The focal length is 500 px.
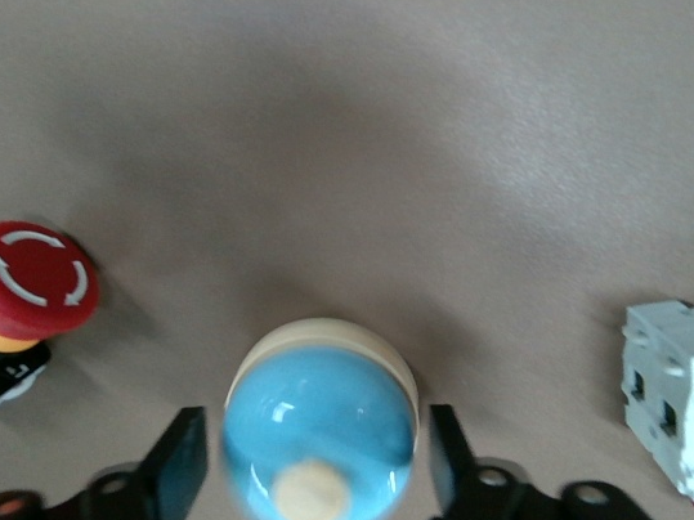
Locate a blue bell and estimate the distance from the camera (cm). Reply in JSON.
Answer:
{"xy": [321, 440], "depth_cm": 13.3}

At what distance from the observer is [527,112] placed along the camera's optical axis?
0.455 feet

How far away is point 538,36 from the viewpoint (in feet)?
0.44

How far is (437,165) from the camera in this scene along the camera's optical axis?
0.14 m

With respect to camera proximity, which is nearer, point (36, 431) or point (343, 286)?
point (343, 286)

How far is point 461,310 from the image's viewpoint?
6.19 inches

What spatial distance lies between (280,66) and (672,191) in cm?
11.9

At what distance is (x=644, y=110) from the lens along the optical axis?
13.6 cm

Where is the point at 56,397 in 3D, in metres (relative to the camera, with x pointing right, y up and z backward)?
(-0.104, -0.049, -0.179)

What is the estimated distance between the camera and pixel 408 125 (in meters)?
0.14

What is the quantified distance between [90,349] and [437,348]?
118 mm

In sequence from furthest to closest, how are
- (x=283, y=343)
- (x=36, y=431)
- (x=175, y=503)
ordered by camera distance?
(x=36, y=431), (x=283, y=343), (x=175, y=503)

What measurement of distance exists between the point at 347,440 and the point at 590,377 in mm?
83

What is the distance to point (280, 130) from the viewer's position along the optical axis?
14.6 centimetres

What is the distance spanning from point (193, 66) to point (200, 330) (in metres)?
0.08

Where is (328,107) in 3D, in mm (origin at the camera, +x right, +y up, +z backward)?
(-5, 44, -143)

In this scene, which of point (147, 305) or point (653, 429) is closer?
point (653, 429)

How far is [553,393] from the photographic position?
0.533 ft
